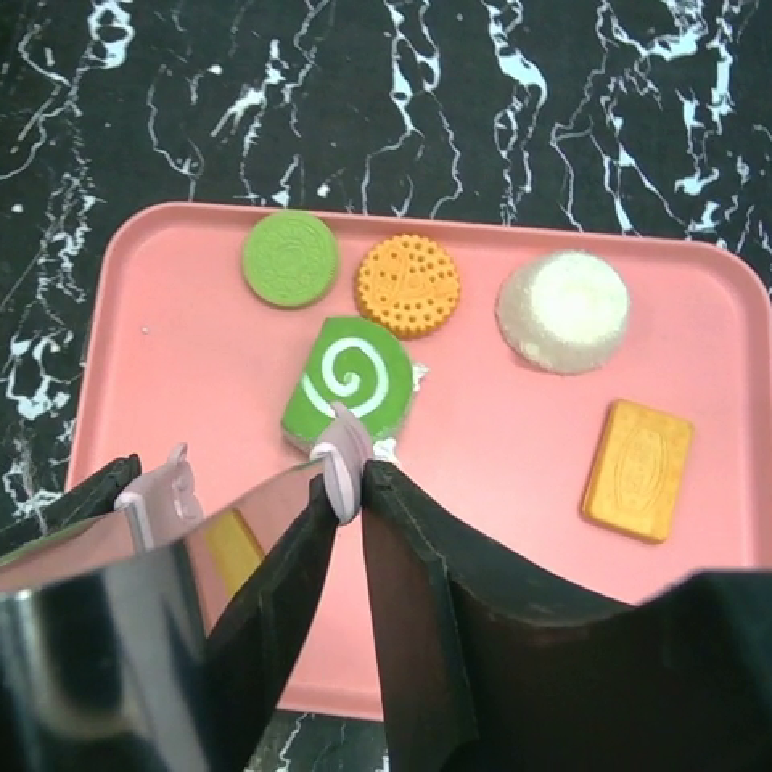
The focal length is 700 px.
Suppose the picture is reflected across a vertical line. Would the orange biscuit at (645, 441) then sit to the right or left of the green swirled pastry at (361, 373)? left
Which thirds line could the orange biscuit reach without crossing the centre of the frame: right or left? right
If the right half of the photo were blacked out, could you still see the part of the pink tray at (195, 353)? yes
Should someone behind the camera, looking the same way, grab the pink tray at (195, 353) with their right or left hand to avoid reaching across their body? left
